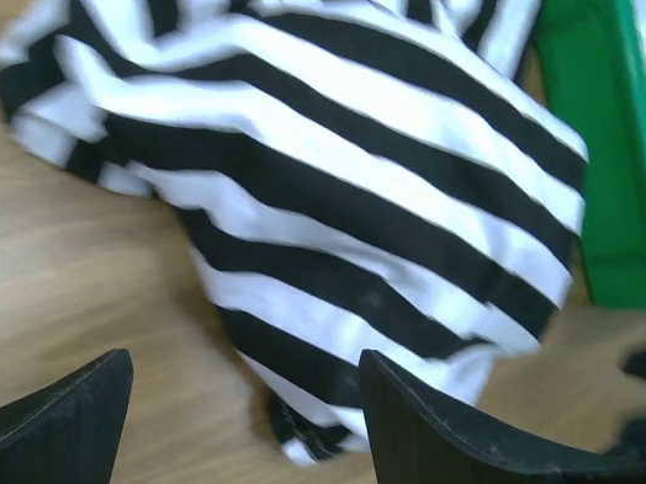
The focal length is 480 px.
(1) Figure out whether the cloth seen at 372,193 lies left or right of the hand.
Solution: Right
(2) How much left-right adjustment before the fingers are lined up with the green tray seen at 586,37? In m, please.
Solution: Right by 0.192 m
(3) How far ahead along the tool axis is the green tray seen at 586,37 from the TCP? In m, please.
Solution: 0.212 m
